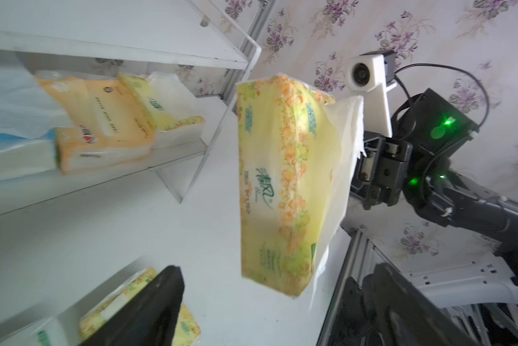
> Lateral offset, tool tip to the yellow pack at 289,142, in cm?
I need to move sideways to line up with the yellow pack at 289,142, and the move is 0.5 cm right.
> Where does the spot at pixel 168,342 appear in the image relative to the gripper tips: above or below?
The spot at pixel 168,342 appears below the gripper tips in the image.
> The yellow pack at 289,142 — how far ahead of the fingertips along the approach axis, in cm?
Counting only the direction the gripper points, the yellow pack at 289,142 is ahead of the jaw tips by 3.9 cm.
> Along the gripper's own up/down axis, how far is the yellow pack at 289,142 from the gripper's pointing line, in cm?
On the wrist cam picture, the yellow pack at 289,142 is away from where the fingers aim, vertically, by 4.1 cm up.
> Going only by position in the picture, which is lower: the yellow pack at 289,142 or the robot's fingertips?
The robot's fingertips are lower in the picture.
